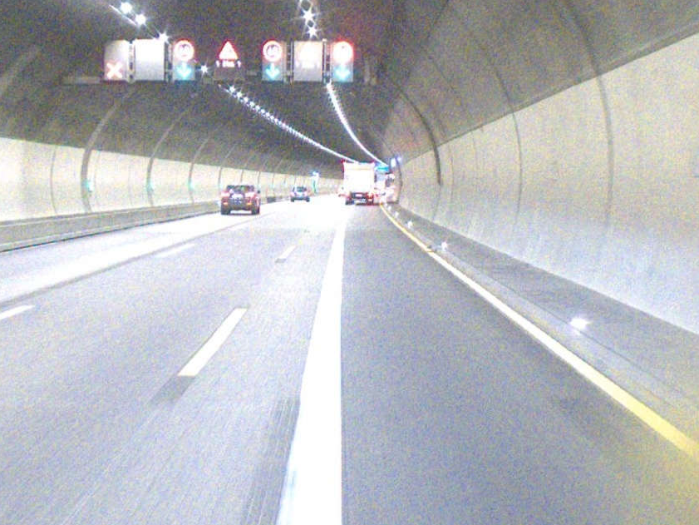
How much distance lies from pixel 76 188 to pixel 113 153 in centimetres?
866

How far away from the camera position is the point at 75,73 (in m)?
53.0

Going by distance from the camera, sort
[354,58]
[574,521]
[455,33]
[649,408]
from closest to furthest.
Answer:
[574,521] → [649,408] → [455,33] → [354,58]

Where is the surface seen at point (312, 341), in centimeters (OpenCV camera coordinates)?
(-37, 74, 1325)

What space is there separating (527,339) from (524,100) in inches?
542

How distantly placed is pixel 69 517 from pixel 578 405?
14.8 feet

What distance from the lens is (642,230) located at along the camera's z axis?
1718cm

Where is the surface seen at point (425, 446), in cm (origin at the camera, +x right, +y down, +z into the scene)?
(45, 103, 798)

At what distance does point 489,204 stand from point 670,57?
65.6ft

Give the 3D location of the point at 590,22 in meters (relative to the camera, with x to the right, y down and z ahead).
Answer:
(3.39, -3.22, 18.67)

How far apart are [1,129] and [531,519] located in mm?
44976

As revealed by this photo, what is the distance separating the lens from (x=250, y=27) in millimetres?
59255

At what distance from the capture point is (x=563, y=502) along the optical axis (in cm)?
670

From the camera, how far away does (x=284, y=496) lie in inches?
267

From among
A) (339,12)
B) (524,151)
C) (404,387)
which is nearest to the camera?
(404,387)

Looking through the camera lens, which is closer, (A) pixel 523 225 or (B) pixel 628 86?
(B) pixel 628 86

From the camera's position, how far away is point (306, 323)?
596 inches

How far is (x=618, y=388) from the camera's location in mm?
10535

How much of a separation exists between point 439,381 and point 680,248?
543 centimetres

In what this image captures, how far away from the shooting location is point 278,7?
50.5 meters

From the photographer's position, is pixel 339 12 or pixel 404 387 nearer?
pixel 404 387

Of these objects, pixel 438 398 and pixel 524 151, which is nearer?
pixel 438 398

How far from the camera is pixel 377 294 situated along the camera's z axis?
19434 millimetres
